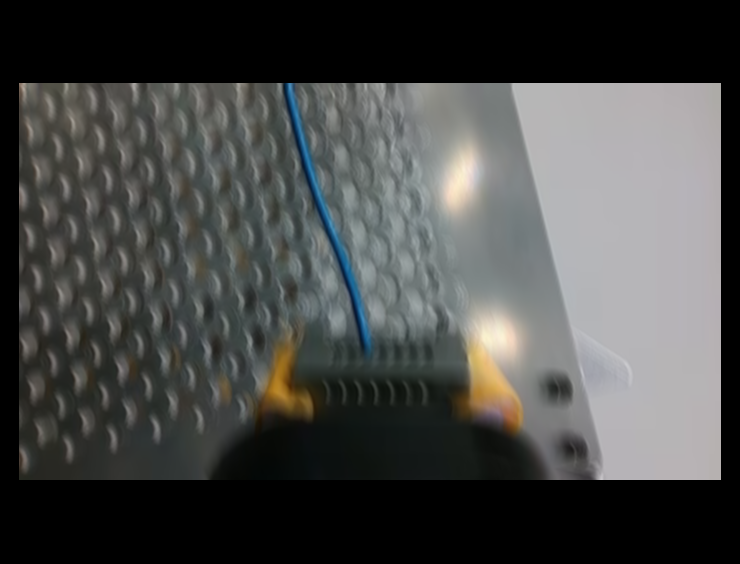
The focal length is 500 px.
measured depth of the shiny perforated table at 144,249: 23.8cm.
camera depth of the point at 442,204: 24.9cm.
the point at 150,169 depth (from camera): 24.2cm.
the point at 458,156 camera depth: 25.2cm.
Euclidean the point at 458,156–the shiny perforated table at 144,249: 16.0cm.
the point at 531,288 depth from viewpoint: 24.9cm.
